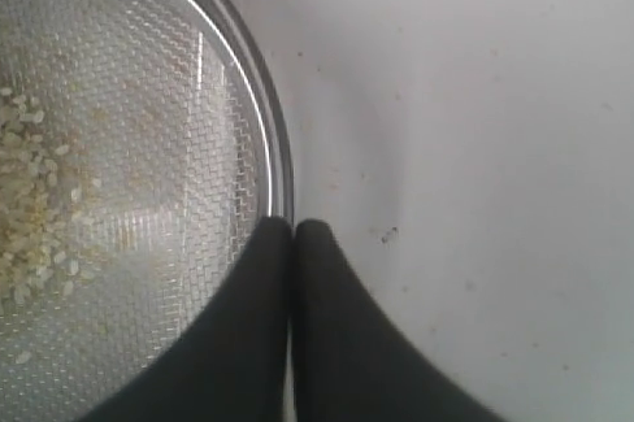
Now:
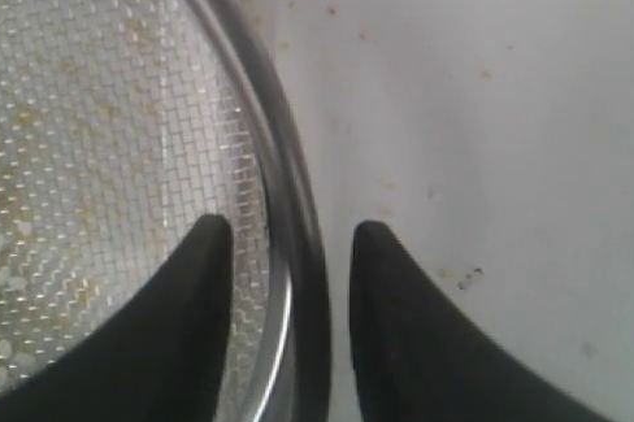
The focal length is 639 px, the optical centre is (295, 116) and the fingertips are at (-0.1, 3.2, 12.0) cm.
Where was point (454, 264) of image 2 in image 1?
[378, 224]
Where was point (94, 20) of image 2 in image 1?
[148, 57]
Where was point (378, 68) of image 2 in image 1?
[330, 90]
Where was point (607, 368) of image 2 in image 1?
[482, 299]
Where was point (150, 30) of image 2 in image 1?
[182, 65]
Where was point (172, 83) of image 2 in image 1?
[194, 97]
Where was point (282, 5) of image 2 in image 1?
[269, 48]
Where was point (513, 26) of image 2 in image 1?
[415, 67]
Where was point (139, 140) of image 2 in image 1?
[171, 134]
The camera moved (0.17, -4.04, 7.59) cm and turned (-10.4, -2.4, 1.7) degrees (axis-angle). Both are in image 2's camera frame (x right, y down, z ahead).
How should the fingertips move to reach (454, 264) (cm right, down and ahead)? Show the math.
In image 1: (378, 224)
Lens distortion: small
Corrected for the turn = (378, 224) rotated by (10.4, 2.4, -1.7) degrees = (406, 104)
Disparity in y = 104 − 264 = -160 px
Pixels from centre = 104 − 116 = -12 px
Depth = (focal length × move down − pixels from centre × move ahead) / disparity = (639 × (-4.04) − (-12) × 7.59) / (-160) = (-2581.56 − (-91.08)) / (-160) = -2490.48 / (-160) = 15.6 cm
Right of the camera = (x − centre x) × depth / focal length = (454 − 295) × 15.6 / 639 = 3.9 cm
Down from the camera = (y − centre y) × depth / focal length = (264 − 116) × 15.6 / 639 = 3.6 cm
From the fingertips = (right, down, depth) − fingertips = (3.9, 3.6, 15.6) − (-0.1, 3.2, 12.0) = (4.0, 0.4, 3.6) cm
Would the fingertips close on that exact spot? no
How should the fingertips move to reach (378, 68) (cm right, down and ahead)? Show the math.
In image 1: (330, 90)
Lens distortion: small
Corrected for the turn = (330, 90) rotated by (10.4, 2.4, -1.7) degrees = (356, -30)
Disparity in y = -30 − 68 = -98 px
Pixels from centre = -30 − 116 = -146 px
Depth = (focal length × move down − pixels from centre × move ahead) / disparity = (639 × (-4.04) − (-146) × 7.59) / (-98) = (-2581.56 − (-1108.14)) / (-98) = -1473.42 / (-98) = 15.0 cm
Right of the camera = (x − centre x) × depth / focal length = (378 − 295) × 15.0 / 639 = 1.9 cm
Down from the camera = (y − centre y) × depth / focal length = (68 − 116) × 15.0 / 639 = -1.1 cm
From the fingertips = (right, down, depth) − fingertips = (1.9, -1.1, 15.0) − (-0.1, 3.2, 12.0) = (2.0, -4.3, 3.0) cm
Would the fingertips close on that exact spot? no
